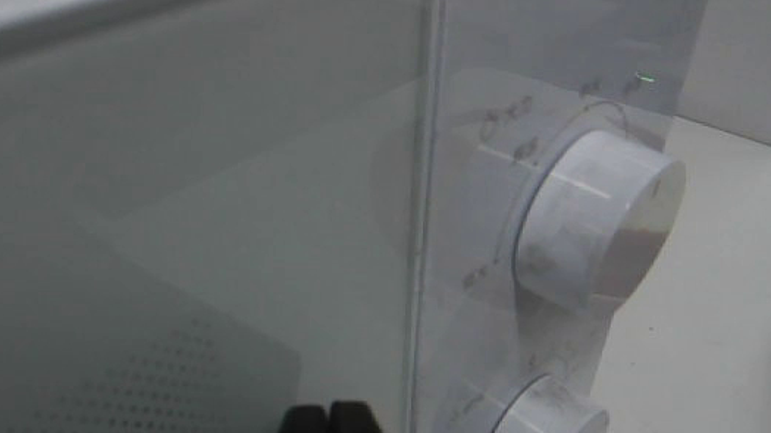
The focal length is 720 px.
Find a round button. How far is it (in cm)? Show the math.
Location: (605, 204)
Opposite edges: (557, 302), (636, 144)
Span in the image = √((636 − 557)² + (302 − 144)²) = 177 px
Real span ≈ 3.8 cm
Depth = focal length × real span ÷ span in the image = 720 × 3.8 ÷ 177 = 15.5 cm
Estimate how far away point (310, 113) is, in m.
0.103
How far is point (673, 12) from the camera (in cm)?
16.7
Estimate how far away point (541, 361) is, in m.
0.212
